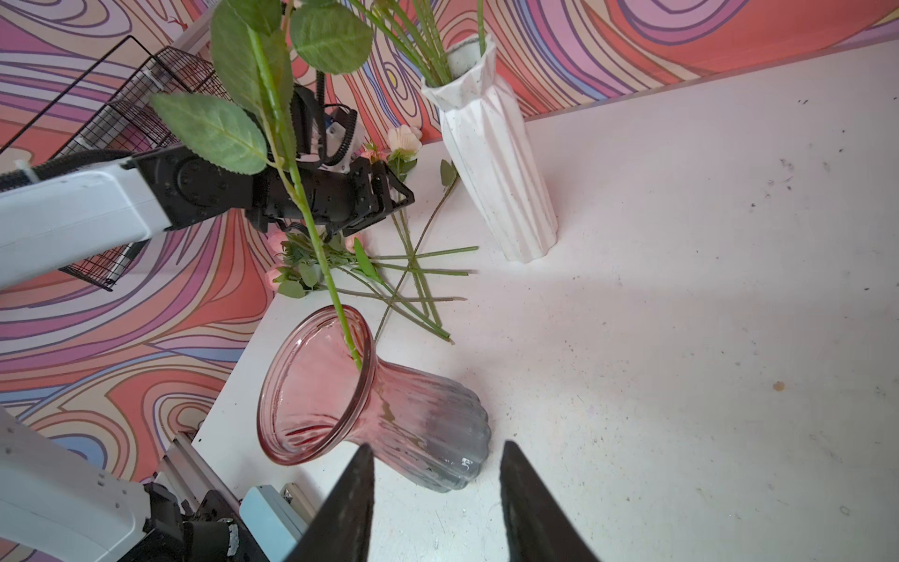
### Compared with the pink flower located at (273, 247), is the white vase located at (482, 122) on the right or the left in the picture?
right

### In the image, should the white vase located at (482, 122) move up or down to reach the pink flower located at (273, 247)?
down

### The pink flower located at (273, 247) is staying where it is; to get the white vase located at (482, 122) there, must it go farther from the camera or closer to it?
farther

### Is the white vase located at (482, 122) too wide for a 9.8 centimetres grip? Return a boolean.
false

